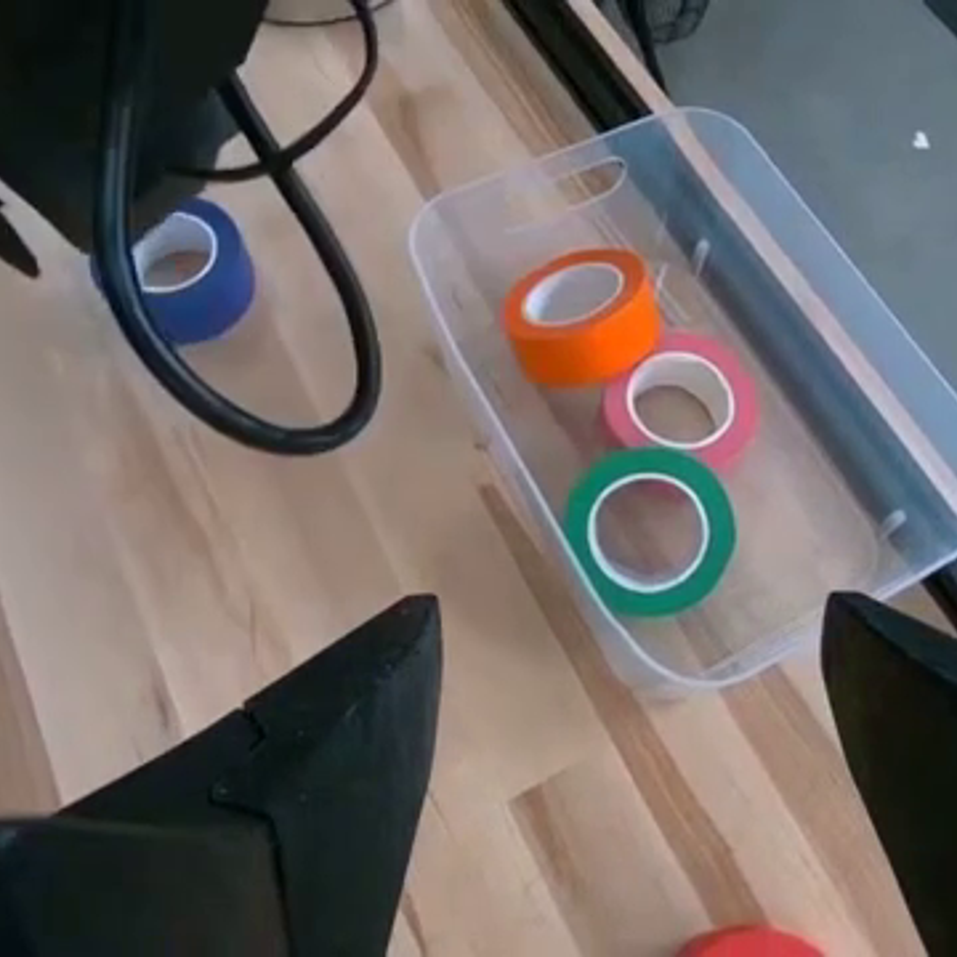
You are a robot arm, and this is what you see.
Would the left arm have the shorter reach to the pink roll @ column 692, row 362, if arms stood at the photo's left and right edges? No.
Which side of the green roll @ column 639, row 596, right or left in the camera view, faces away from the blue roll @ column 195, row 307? Right.
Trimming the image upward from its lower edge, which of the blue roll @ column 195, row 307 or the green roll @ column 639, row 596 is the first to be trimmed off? The green roll.
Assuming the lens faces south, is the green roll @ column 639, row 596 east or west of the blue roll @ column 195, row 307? West.
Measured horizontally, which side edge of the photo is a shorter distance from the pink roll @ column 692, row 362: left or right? Right.
